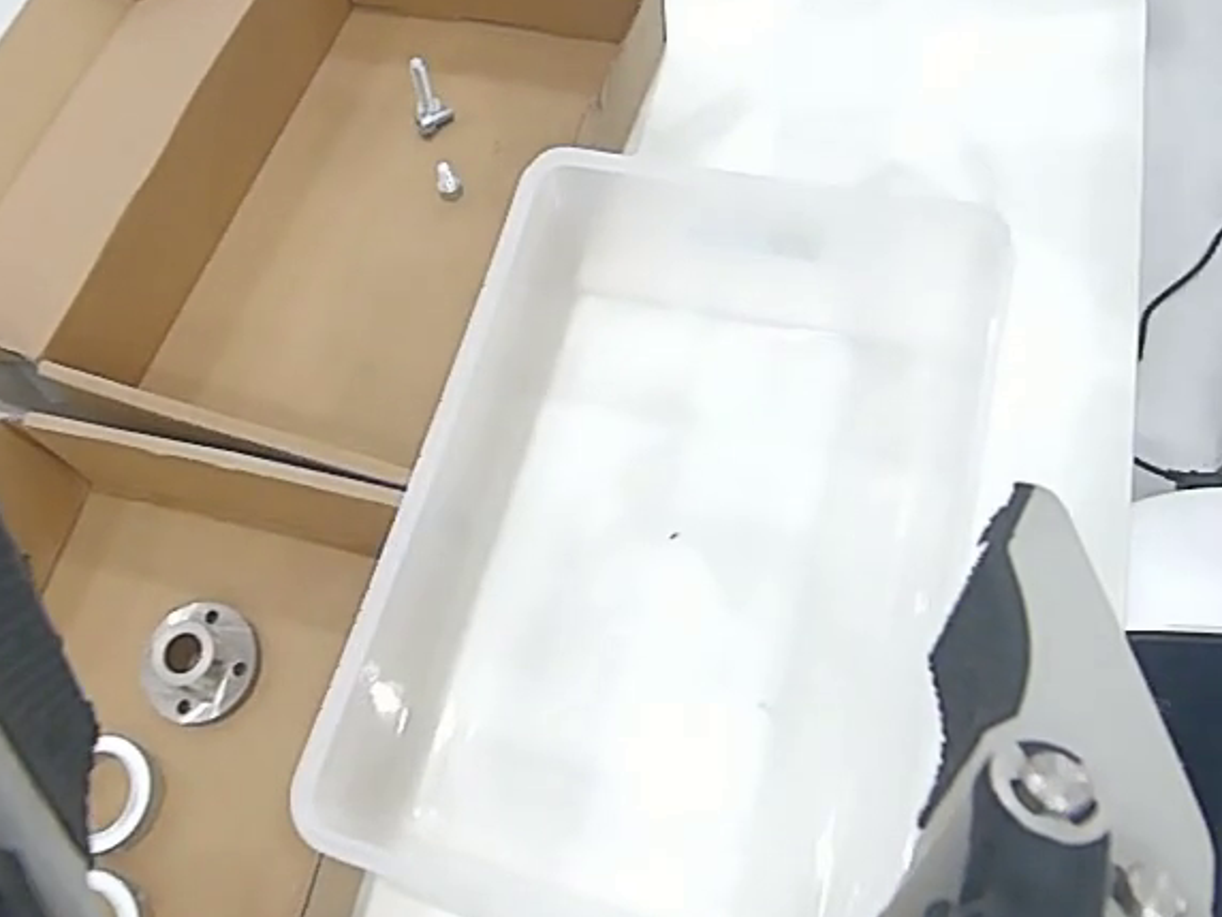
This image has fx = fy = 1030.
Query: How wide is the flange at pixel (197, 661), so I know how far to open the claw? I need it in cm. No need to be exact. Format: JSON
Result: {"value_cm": 5}
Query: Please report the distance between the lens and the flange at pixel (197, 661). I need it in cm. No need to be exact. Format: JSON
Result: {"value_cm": 47}
